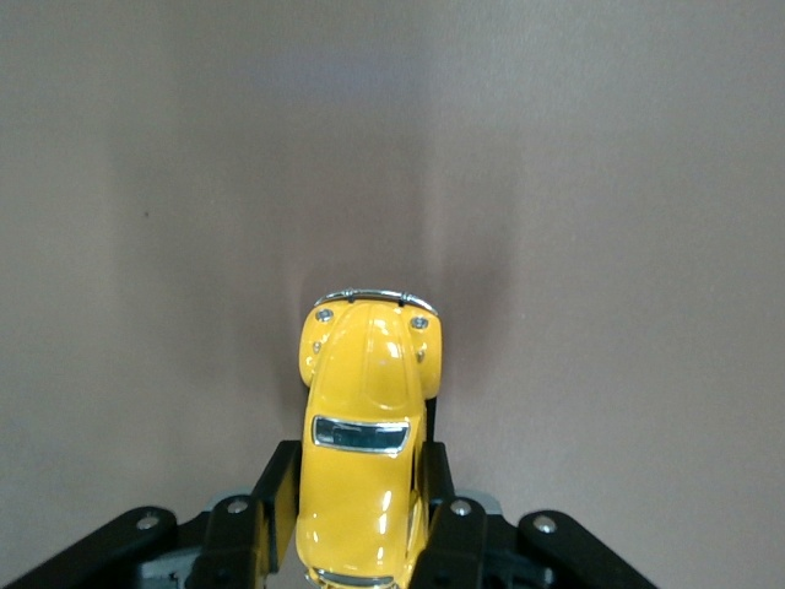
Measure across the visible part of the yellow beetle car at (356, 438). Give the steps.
Physical size ≈ 3.6 cm
Opposite edges: (303, 438), (423, 440)
Size in pixels = √((423 − 303)² + (440 − 438)²) = 120 px
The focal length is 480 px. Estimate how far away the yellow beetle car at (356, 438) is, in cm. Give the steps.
Distance from the camera = focal length × physical size / size in pixels = 480 × 3.6 / 120 = 14.4 cm
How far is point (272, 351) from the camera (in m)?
0.176
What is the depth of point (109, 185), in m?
0.171
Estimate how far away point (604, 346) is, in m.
0.170
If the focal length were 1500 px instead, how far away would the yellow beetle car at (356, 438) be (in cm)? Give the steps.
Distance from the camera = focal length × physical size / size in pixels = 1500 × 3.6 / 120 = 45.0 cm
